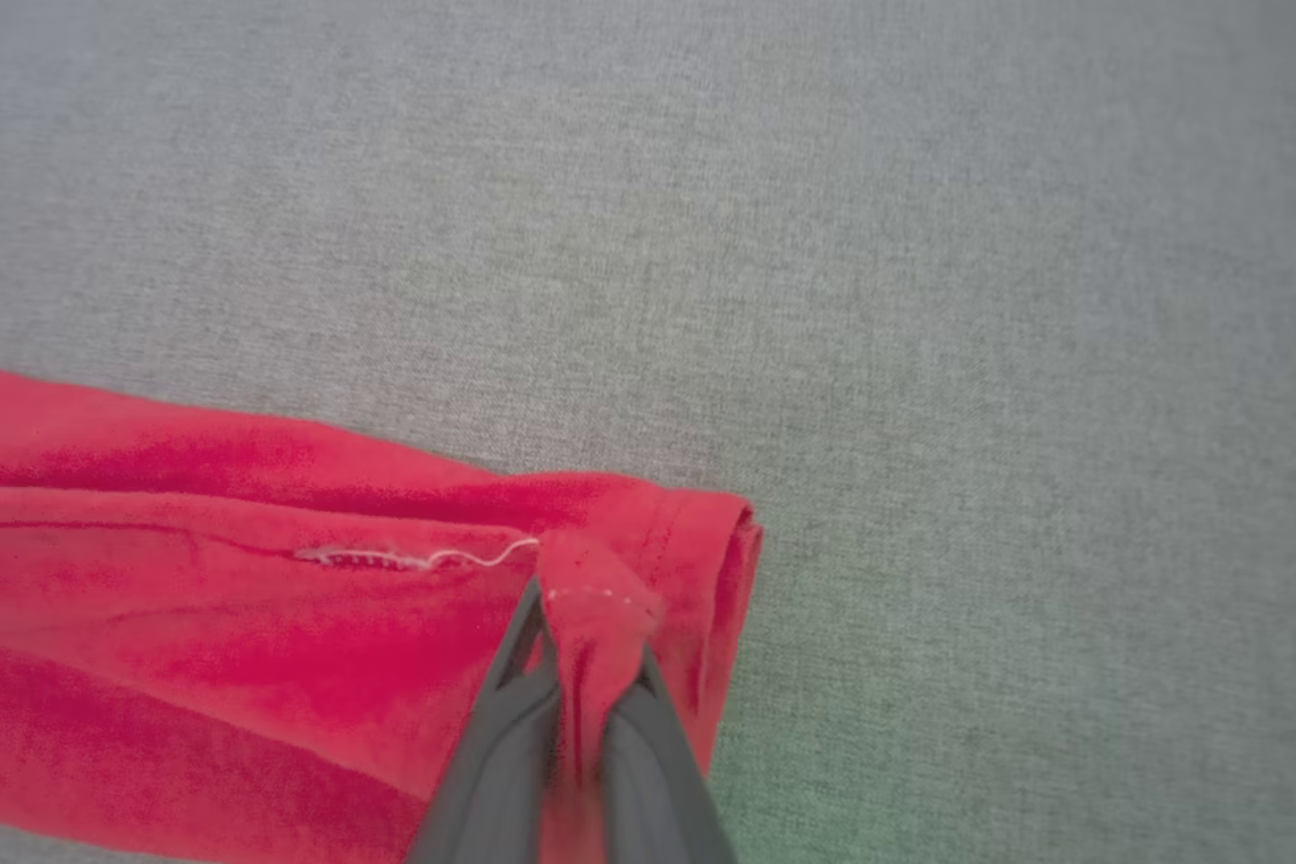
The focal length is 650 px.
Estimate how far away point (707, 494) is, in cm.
14.8
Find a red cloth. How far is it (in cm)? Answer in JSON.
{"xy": [118, 617], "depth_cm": 14.6}
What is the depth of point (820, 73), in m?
0.21
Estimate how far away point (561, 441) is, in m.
0.16
